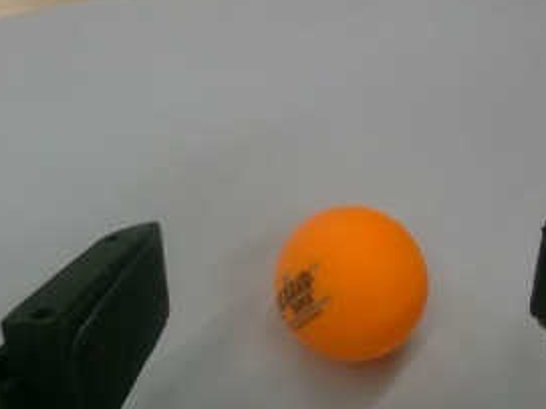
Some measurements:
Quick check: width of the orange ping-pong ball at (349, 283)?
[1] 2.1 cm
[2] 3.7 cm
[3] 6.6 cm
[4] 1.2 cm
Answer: [2]
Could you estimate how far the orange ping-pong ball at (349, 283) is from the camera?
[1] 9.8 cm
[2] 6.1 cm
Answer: [1]
